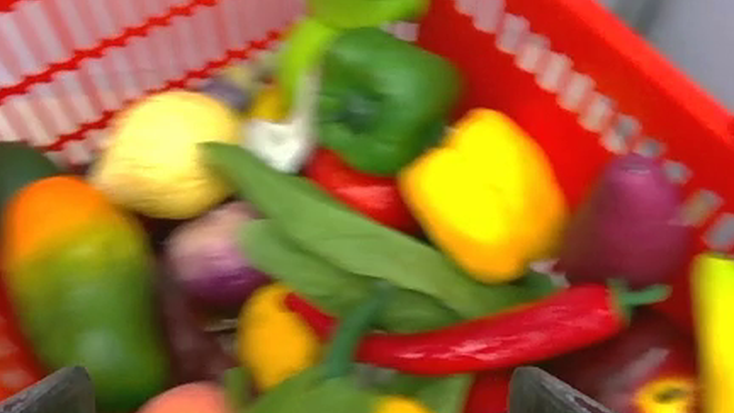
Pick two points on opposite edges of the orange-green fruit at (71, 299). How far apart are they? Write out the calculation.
True size: about 6.3 cm
Opposite edges: (19, 319), (153, 270)
Size in pixels = sqrt((153 - 19)^2 + (319 - 270)^2) = 143 px
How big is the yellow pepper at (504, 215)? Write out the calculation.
True size: about 7.8 cm
Opposite edges: (441, 143), (542, 258)
Size in pixels = sqrt((542 - 441)^2 + (258 - 143)^2) = 153 px
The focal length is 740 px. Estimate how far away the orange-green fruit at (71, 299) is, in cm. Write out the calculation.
Distance = focal length * true size / size in pixels = 740 * 6.3 / 143 = 32.6 cm
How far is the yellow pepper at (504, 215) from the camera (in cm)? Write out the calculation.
Distance = focal length * true size / size in pixels = 740 * 7.8 / 153 = 37.7 cm
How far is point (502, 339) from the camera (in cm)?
32.9
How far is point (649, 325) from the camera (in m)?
0.322
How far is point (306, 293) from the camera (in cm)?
37.3
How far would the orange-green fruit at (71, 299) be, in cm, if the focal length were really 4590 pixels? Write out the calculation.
Distance = focal length * true size / size in pixels = 4590 * 6.3 / 143 = 202.2 cm
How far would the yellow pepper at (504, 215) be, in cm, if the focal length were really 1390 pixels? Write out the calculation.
Distance = focal length * true size / size in pixels = 1390 * 7.8 / 153 = 70.9 cm
